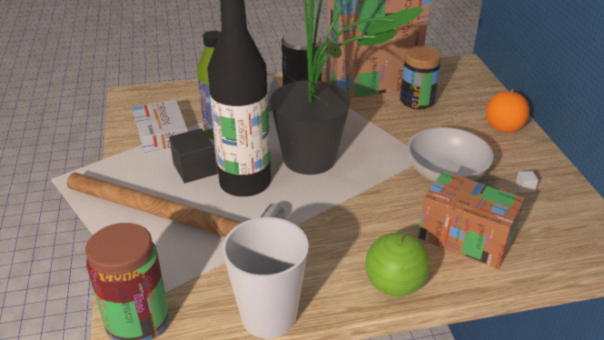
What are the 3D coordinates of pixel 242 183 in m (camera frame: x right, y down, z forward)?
(-0.082, 0.018, 0.899)

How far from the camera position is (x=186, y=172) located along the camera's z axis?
0.927 metres

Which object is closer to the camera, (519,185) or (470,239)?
(470,239)

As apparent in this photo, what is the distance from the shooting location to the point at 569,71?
0.960m

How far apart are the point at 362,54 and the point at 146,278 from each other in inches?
23.00

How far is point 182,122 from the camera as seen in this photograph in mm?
1014

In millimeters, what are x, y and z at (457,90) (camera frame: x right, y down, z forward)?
(282, -144, 1155)

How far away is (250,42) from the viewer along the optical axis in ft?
2.628

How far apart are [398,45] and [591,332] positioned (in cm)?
55.8

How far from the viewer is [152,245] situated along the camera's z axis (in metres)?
0.664

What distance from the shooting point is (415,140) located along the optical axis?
3.175 ft

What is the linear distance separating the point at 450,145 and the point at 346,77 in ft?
0.744

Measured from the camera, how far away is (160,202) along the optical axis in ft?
2.840

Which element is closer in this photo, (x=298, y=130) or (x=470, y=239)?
(x=470, y=239)

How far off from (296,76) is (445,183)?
342 mm

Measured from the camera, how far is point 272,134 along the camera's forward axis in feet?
3.413

